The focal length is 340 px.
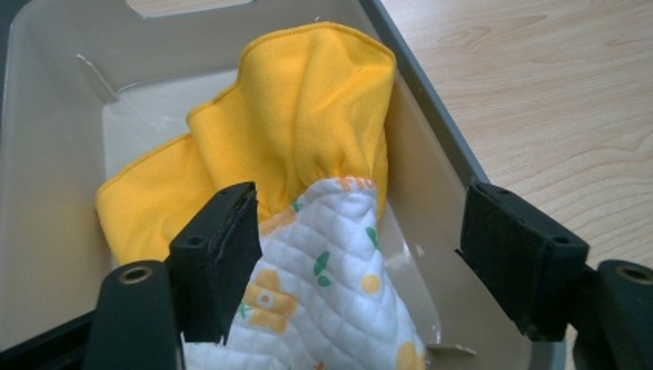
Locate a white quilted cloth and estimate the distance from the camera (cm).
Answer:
(331, 301), 12.9 cm

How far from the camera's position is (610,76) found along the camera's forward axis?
0.308m

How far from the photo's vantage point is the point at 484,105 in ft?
0.914

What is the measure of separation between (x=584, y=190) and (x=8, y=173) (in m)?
0.346

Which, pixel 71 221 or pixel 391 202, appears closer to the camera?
pixel 71 221

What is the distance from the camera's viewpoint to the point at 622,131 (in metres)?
0.279

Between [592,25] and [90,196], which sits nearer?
[90,196]

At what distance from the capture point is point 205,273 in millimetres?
68

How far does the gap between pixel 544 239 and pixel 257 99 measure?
12.6 centimetres

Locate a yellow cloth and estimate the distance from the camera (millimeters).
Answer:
(301, 116), 141 millimeters

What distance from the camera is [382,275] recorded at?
12.7cm

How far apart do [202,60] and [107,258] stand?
15.3cm

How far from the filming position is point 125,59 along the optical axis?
229 mm

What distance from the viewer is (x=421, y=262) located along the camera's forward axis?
203mm

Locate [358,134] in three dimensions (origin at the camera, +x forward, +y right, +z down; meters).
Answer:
(0.142, 0.013, -0.021)

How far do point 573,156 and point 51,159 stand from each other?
0.349 metres

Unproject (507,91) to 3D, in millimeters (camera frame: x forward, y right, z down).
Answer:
(288, 157, -81)

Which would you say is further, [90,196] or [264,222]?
[90,196]

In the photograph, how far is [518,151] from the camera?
0.260 meters
